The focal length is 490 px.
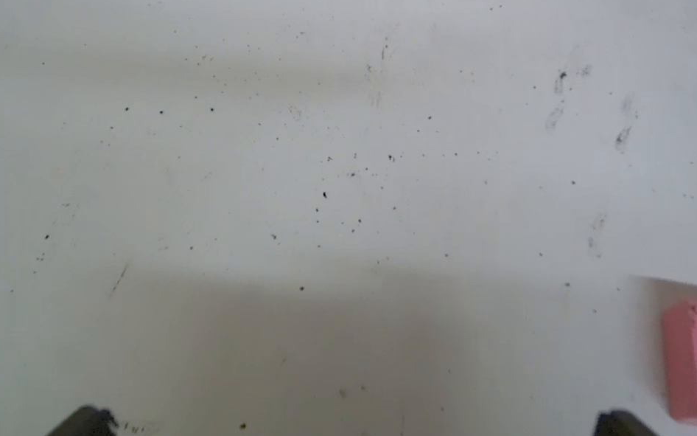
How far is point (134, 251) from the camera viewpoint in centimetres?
17.3

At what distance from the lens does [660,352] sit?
14.9cm

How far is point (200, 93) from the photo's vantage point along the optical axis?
7.81 inches

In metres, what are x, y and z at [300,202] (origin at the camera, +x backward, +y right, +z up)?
(-0.176, -0.017, 0.006)

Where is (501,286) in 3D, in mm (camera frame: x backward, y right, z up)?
(-160, 49, -19)

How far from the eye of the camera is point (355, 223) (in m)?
0.171

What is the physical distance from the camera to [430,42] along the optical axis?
0.201 metres

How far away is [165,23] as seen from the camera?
8.50 inches

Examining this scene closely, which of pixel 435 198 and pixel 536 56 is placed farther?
pixel 536 56

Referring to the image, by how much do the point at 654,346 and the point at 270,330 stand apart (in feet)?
0.377

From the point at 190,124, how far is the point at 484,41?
12.4 cm

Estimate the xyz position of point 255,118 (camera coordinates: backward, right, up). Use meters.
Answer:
(-0.192, -0.037, 0.037)

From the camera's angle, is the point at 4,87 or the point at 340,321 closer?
the point at 340,321

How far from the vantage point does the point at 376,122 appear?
0.187 m

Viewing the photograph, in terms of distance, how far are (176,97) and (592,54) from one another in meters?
0.170

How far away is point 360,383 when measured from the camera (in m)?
0.152

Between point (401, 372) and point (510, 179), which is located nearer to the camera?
point (401, 372)

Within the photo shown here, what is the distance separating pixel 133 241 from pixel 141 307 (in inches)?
0.89

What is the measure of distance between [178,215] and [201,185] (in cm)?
1.3

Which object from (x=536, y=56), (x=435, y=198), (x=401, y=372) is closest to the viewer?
(x=401, y=372)

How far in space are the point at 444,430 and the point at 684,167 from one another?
0.387 ft

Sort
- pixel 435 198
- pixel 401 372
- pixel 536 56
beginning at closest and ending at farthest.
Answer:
1. pixel 401 372
2. pixel 435 198
3. pixel 536 56

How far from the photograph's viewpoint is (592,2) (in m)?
0.203
